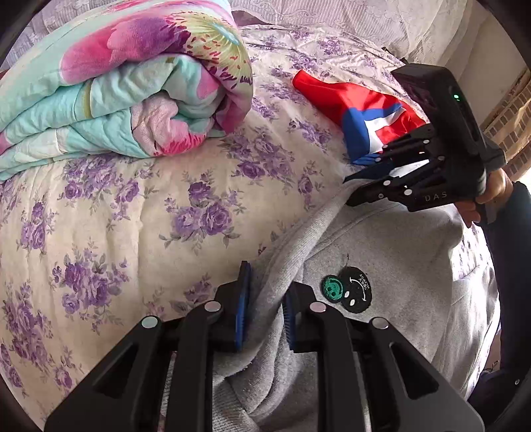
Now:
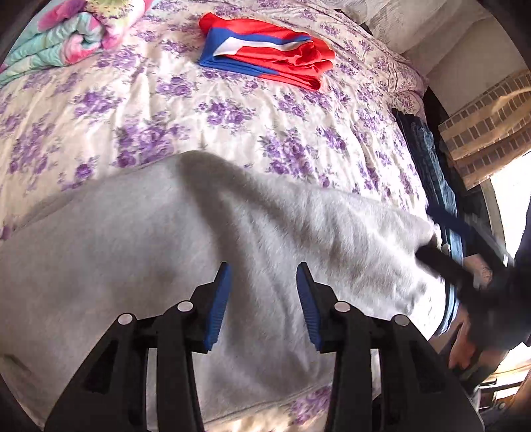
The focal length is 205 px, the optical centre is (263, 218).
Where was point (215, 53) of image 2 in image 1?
[368, 152]
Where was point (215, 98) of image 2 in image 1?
hidden
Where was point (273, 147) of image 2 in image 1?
hidden
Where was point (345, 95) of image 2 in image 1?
hidden
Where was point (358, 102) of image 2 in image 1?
hidden
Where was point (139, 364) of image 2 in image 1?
on the gripper
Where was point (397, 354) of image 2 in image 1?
on the gripper
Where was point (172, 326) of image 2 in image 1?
on the gripper
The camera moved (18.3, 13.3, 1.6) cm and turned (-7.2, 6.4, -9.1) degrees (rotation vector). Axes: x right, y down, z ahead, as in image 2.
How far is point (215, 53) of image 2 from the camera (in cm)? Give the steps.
In image 1: (368, 152)
Lens distortion: too large to triangulate
Depth ~ 20.4 cm
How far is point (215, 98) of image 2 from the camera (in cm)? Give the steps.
In image 1: hidden, so can't triangulate
Depth ~ 21.2 cm
